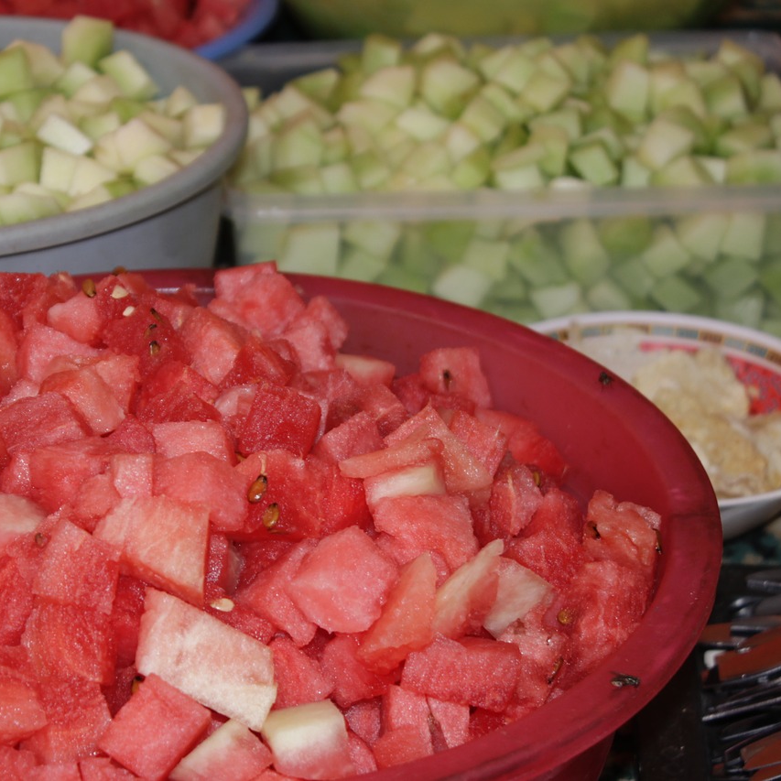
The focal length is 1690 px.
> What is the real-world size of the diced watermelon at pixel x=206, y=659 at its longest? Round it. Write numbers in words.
four centimetres
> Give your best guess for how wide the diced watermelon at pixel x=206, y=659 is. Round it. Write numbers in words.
two centimetres
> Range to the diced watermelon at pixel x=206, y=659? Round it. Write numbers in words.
forty-five centimetres
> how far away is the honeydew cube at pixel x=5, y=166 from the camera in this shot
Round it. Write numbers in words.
sixty-six centimetres
